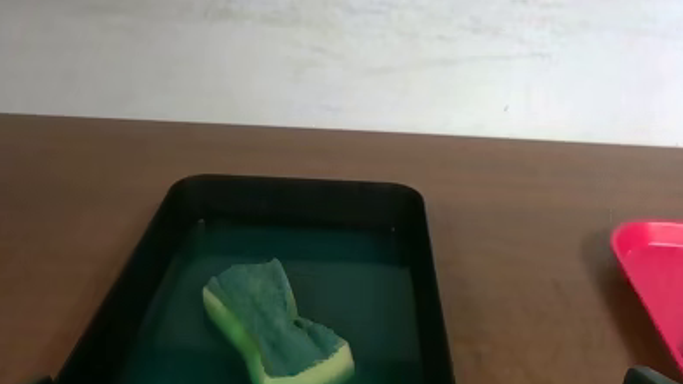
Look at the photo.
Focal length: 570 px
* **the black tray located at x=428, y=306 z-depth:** 346 millimeters
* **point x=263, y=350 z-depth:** 297 millimeters
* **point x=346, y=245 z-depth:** 430 millimeters
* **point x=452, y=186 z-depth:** 524 millimeters
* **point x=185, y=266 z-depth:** 399 millimeters
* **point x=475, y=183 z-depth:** 529 millimeters
